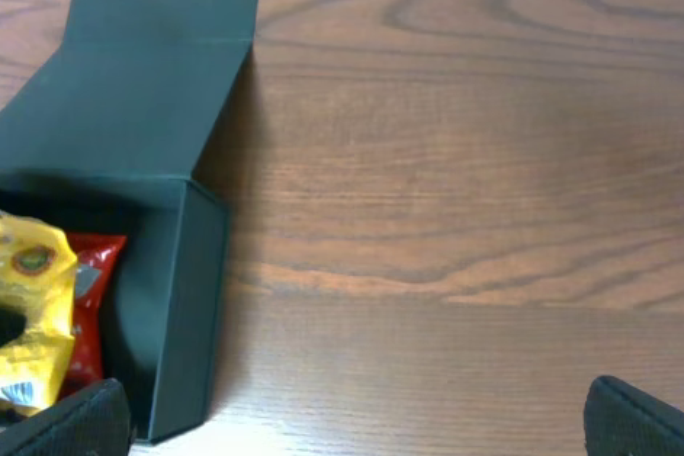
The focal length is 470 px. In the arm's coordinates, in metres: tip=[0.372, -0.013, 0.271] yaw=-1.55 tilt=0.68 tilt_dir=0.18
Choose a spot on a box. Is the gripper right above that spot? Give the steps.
Box: pixel (82, 159)
Going straight down, the gripper lands at: (396, 373)
Offset right in the picture ≈ -0.231 m
Offset up in the picture ≈ 0.155 m
Picture right, in the arm's axes = (cos(yaw), sin(yaw)) = (cos(-1.55), sin(-1.55)) = (0.021, -1.000)
Picture up, in the arm's axes = (-sin(yaw), cos(yaw)) = (1.000, 0.021)
Move = offset right × picture right + offset up × picture up = -0.231 × (0.021, -1.000) + 0.155 × (1.000, 0.021) = (0.150, 0.234) m
Goal = tip + move = (0.372, -0.013) + (0.150, 0.234) = (0.522, 0.221) m
Length of the move = √(0.150² + 0.234²) = 0.278 m
Lined up (within 0.02 m)? 0.278 ≥ 0.02, so no
